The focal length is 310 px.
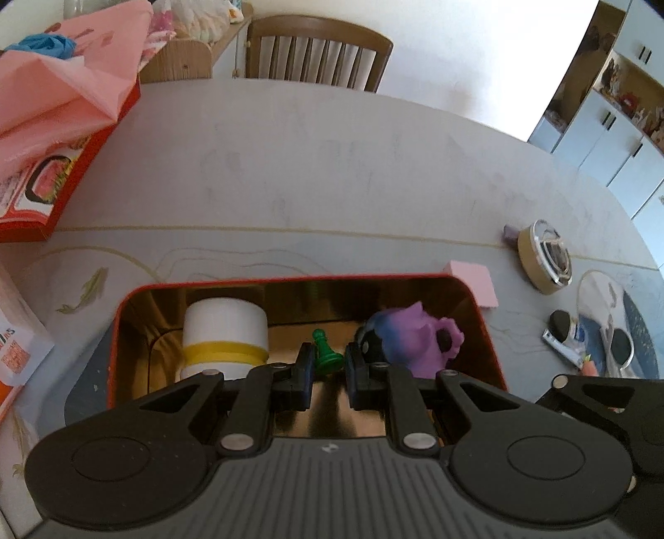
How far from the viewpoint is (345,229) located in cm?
25.4

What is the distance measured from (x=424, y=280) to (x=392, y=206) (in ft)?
0.46

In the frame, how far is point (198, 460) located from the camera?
0.05m

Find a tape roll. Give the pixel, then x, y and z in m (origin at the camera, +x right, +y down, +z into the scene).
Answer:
(544,265), at (0.205, -0.010, 0.243)

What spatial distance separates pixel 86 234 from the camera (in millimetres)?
202

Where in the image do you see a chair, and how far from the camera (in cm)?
[316,54], 82.1 cm

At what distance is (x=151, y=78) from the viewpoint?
35.7cm

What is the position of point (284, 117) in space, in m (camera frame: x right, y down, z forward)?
(-0.054, -0.193, 0.339)

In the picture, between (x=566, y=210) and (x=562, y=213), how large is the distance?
3.1cm

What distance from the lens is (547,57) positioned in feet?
2.62

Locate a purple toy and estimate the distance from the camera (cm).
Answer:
(415,340), 14.4 cm

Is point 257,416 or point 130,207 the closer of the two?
point 257,416

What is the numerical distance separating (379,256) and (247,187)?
0.13 m

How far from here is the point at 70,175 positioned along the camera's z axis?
0.21 m

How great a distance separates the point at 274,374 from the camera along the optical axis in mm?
95

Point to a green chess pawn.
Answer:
(326, 353)

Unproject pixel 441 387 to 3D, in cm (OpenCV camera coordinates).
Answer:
(3.4, 3.3, 8.5)

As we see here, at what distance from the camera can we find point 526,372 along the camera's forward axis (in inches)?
8.22

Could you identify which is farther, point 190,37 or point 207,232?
point 190,37

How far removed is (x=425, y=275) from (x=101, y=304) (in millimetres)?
213

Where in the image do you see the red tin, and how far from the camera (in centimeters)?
(291, 282), 14.5 centimeters

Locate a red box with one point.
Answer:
(54, 183)
